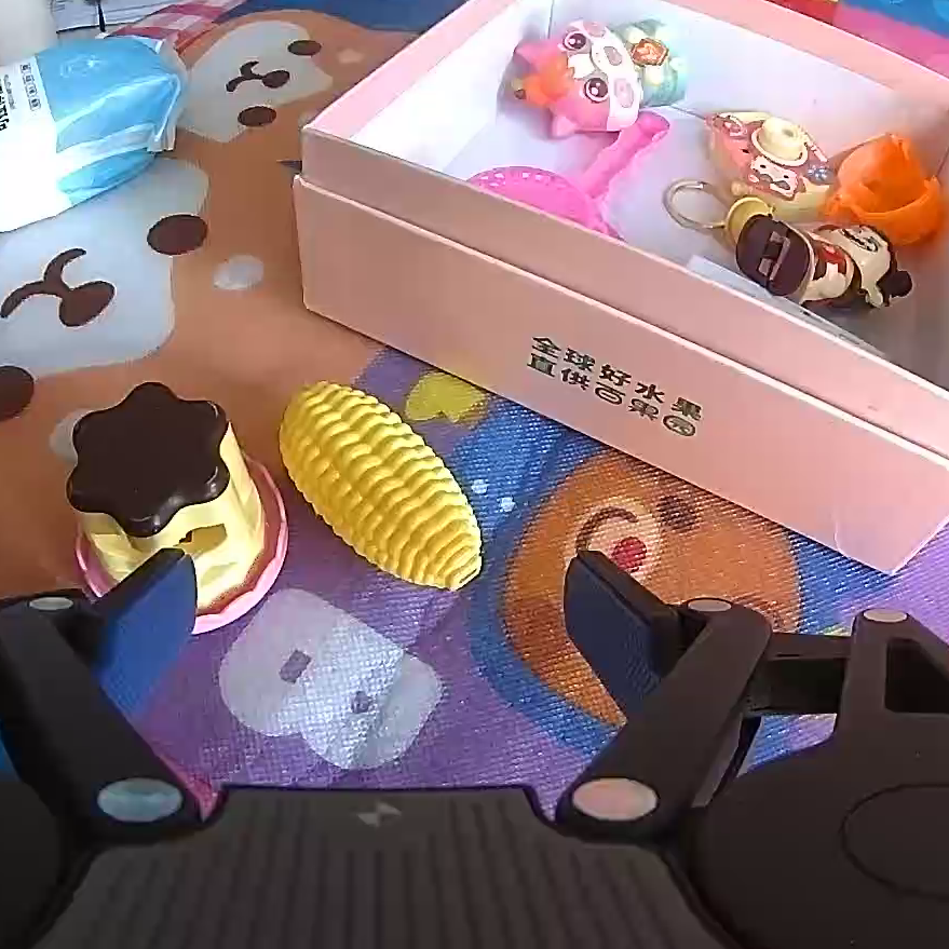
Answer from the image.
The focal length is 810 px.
Which is safer from a crop that removes the bottom part of the photo, the golden toy corn cob or the pink pig toy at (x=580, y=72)?
the pink pig toy
If something is placed just right of the pink pig toy in the picture, is it on the side of the pink pig toy that faces the golden toy corn cob?
no
If the golden toy corn cob rolls and bumps the pink pig toy, does the pink pig toy get pushed right or left as the camera sees it?
right
If pixels are streamed from the bottom row upward, does the pink pig toy arrive after the golden toy corn cob?
yes
